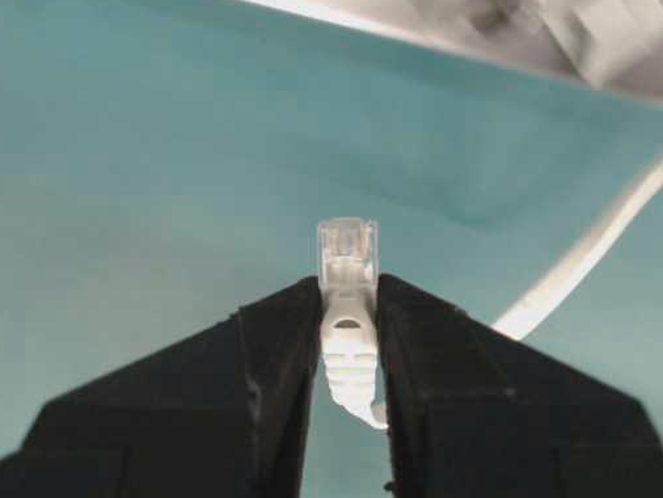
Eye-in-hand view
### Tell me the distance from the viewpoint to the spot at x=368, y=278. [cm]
15.4cm.

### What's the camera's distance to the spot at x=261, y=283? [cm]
About 24.8cm from the camera.

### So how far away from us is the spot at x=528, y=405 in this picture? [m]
It's roughly 0.086m from the lens.

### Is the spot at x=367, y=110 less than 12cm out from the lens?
No.

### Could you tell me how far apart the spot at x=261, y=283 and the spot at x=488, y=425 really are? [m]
It's about 0.169m.

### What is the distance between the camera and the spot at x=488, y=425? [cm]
8.2cm, roughly.

